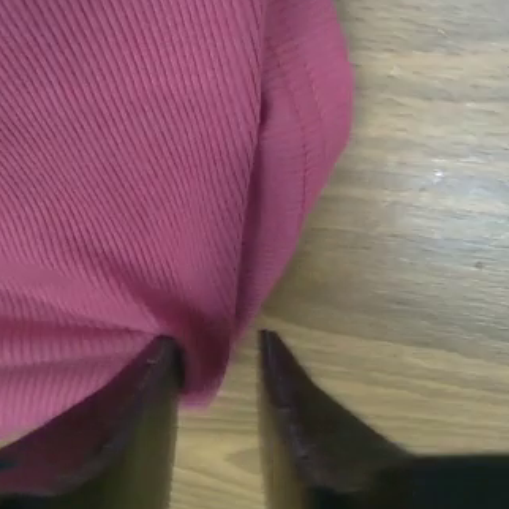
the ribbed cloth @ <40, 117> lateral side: Left
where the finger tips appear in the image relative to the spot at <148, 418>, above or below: Above
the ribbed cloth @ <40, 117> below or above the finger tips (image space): Above
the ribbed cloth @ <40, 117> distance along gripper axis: 3 centimetres
